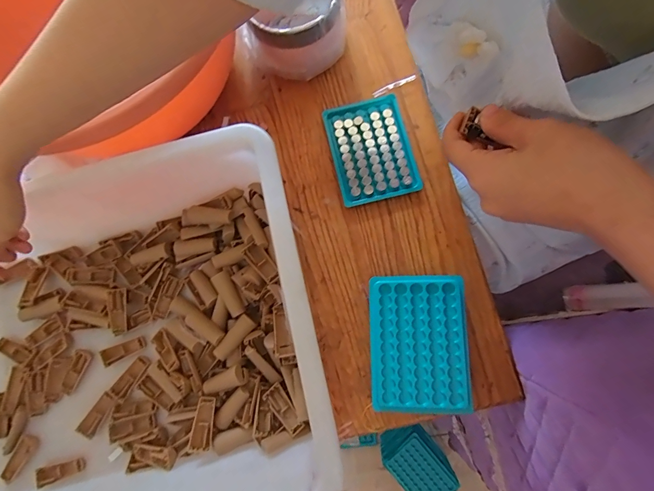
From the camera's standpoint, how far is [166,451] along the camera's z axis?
0.35m

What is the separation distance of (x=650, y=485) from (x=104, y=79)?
16.76 inches

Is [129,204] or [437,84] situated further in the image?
[129,204]

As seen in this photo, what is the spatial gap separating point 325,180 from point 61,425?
1.335ft

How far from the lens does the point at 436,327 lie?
1.127ft

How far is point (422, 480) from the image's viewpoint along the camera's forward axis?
688 mm

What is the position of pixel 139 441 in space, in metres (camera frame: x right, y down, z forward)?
(-0.199, 0.208, 0.368)

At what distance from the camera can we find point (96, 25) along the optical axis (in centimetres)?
21.5

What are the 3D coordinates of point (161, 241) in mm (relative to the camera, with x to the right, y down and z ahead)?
(-193, -5, 402)

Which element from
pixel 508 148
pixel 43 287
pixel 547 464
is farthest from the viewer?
pixel 43 287

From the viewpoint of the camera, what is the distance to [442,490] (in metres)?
0.68

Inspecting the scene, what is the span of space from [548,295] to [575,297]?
3.2 centimetres

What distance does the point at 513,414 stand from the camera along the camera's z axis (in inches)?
14.92

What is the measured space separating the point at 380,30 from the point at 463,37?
0.28 metres

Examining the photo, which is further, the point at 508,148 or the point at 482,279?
the point at 482,279

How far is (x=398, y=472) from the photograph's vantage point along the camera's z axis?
69.6cm

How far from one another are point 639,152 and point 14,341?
626 mm

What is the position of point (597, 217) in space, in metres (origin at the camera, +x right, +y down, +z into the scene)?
(0.139, -0.015, 0.177)

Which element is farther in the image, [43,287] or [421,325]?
[43,287]

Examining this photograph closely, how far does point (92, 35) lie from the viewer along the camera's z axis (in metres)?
0.22

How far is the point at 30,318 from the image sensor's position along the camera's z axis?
0.40 meters

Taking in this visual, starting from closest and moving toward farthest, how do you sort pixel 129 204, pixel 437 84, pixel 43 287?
pixel 437 84
pixel 129 204
pixel 43 287

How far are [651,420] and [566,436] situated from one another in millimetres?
95
